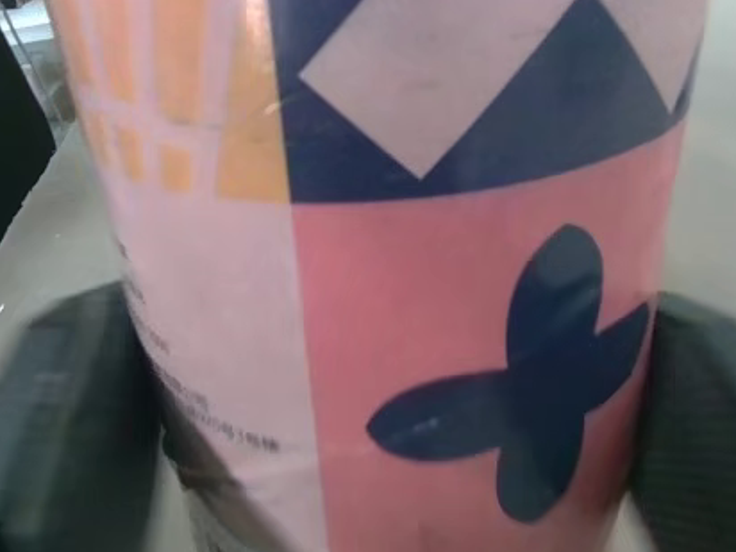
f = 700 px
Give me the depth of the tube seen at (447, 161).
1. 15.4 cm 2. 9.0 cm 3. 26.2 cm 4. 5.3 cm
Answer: 4. 5.3 cm
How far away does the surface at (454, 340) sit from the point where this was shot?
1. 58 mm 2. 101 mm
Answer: 1. 58 mm
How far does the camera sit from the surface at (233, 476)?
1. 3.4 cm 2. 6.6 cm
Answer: 2. 6.6 cm
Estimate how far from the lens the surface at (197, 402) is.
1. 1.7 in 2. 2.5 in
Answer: 2. 2.5 in
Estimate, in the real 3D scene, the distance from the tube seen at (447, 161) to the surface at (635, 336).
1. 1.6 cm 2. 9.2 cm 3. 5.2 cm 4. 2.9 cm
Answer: 4. 2.9 cm
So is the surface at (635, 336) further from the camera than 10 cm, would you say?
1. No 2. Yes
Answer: 1. No
